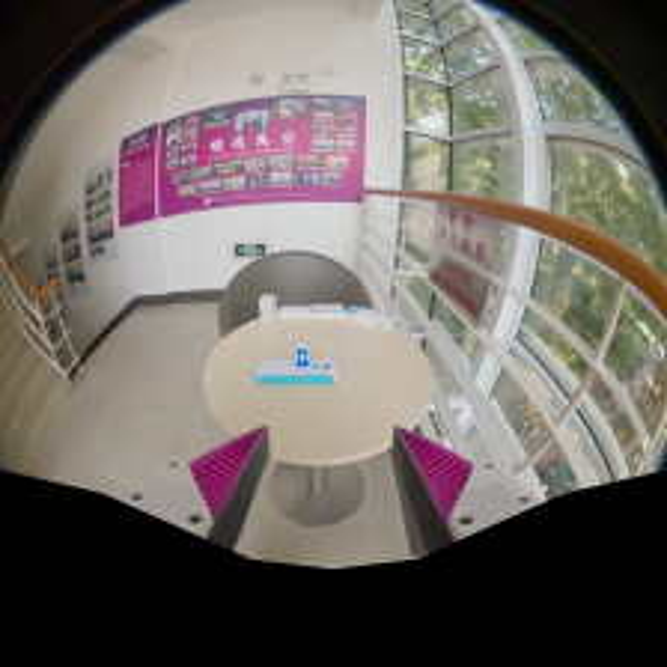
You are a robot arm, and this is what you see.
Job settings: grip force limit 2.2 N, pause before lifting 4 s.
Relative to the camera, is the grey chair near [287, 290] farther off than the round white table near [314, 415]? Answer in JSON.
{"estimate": true}
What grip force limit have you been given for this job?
The grip force limit is 2.2 N.
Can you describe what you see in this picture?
Your two gripper fingers point towards a round, pale table with a white and turquoise object holding a small blue piece on it, with a grey chair behind, a poster-covered wall and tall windows beside a railing.
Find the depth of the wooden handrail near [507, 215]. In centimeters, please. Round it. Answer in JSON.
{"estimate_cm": 43}
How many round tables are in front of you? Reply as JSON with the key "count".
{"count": 1}
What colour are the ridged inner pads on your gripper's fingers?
Magenta pink
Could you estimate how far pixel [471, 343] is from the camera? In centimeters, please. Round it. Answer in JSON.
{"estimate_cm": 233}
